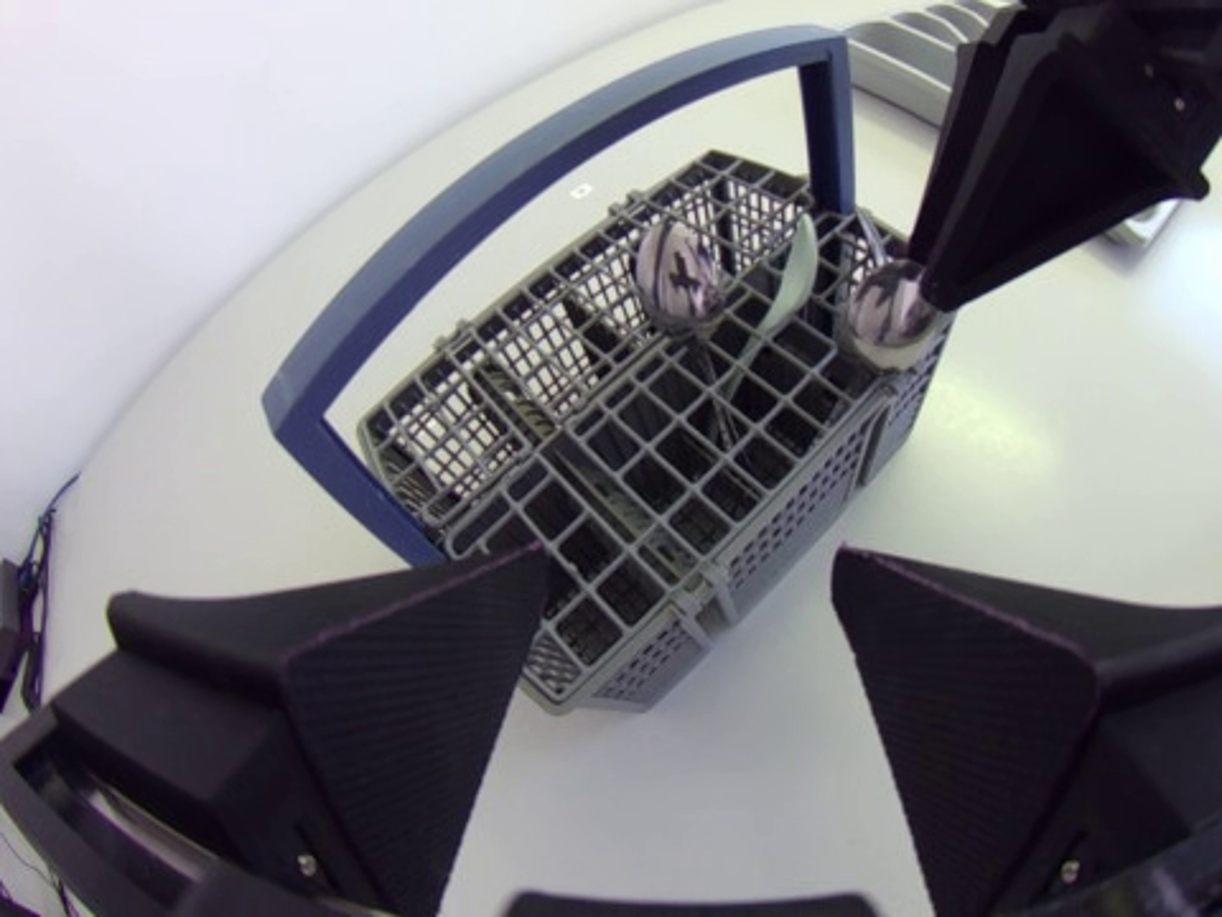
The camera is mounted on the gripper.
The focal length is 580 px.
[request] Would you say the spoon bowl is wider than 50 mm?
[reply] no
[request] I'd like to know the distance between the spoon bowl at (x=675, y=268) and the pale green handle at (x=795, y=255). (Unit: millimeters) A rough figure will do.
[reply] 40
